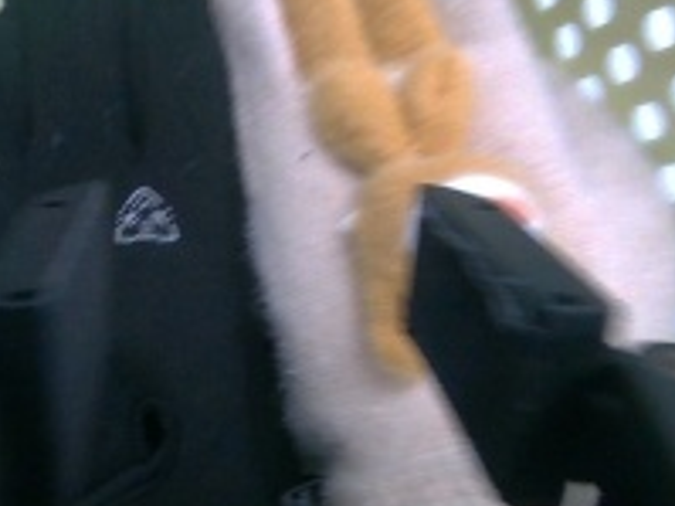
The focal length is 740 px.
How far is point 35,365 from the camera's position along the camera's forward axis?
3.07 inches

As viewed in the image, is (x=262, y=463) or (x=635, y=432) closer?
(x=635, y=432)

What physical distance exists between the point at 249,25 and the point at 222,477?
0.365ft

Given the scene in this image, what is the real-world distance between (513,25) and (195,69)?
2.97 inches

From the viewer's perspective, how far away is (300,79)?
0.587 ft

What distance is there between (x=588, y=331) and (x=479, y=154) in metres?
0.09

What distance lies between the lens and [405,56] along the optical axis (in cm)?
17.5

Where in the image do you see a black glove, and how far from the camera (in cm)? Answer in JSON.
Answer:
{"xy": [123, 73], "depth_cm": 17.3}

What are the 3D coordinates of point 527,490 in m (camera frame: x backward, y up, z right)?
(-0.088, -0.027, 0.021)

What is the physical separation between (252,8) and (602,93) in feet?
0.29

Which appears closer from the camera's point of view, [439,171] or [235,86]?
[439,171]

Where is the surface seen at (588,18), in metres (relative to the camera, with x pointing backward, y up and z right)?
(-0.192, 0.057, 0.060)

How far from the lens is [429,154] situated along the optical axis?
0.16 m

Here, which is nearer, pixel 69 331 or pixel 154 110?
pixel 69 331

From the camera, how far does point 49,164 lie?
16.2 centimetres

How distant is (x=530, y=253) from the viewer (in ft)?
0.30

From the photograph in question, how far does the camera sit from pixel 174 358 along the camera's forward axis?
16.2 centimetres

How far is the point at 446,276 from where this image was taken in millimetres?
97
